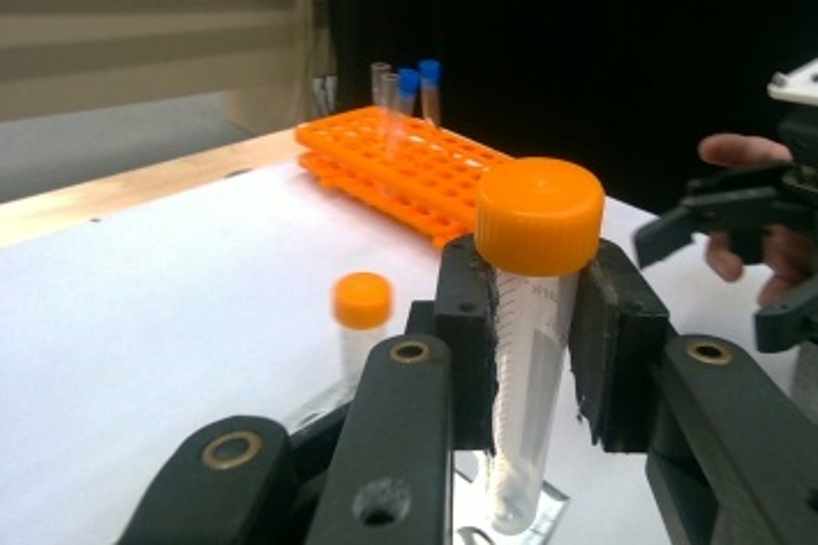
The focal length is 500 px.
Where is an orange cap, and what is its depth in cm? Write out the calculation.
Location: (539, 192)
Edges: (478, 213), (600, 220)
Apparent size = √((600 - 478)² + (220 - 213)²) = 122 px
Real size ≈ 2.0 cm
Distance = focal length · real size / apparent size = 500 · 2.0 / 122 = 8.2 cm
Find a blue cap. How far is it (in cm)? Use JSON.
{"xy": [430, 65], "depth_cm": 43.5}
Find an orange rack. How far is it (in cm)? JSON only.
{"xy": [412, 176], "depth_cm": 42.7}
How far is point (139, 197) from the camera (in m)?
0.461
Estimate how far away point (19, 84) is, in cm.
122.7
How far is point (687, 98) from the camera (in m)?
0.953
